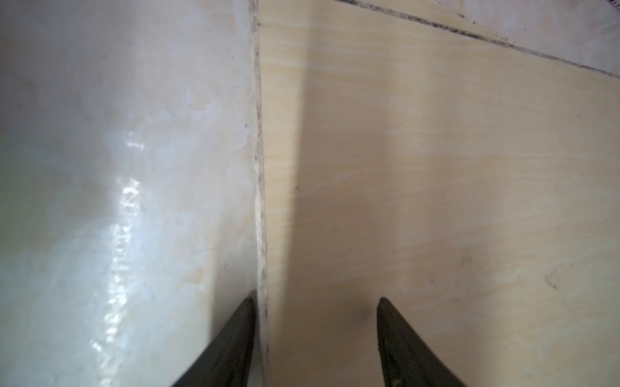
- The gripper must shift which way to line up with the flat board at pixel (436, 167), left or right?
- Right
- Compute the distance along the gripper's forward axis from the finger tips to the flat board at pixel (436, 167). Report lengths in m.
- Around 0.062 metres
